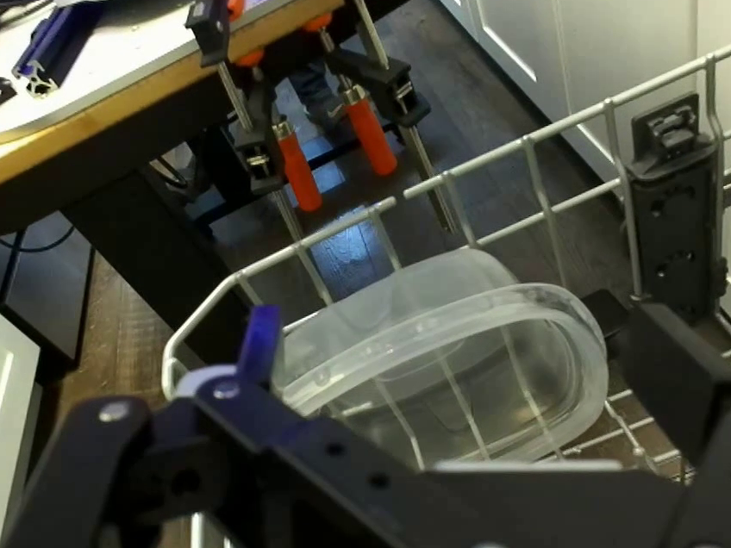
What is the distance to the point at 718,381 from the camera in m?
0.129

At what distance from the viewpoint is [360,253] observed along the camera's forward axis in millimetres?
1391

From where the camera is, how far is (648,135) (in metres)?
0.316

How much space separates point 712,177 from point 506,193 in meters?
0.973

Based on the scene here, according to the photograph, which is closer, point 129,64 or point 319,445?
point 319,445

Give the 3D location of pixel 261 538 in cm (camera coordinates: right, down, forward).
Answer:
(-1.7, 4.3, 10.3)

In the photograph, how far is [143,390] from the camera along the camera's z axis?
138.9 centimetres

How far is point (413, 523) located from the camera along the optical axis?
0.075m

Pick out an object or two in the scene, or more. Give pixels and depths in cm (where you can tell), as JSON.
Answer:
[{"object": "rack", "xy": [570, 123], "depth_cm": 30.4}, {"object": "clear bowl", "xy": [474, 373]}]

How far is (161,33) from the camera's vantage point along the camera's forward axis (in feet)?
1.582

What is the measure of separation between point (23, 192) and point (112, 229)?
10.7cm

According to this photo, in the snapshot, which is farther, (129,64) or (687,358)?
(129,64)

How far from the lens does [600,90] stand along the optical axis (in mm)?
1038

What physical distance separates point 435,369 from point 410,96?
0.207m

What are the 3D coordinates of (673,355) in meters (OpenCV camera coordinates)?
(0.068, 0.018, 0.142)

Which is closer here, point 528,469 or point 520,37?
point 528,469

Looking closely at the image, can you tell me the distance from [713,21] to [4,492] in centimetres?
133.0

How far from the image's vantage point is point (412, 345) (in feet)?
0.850
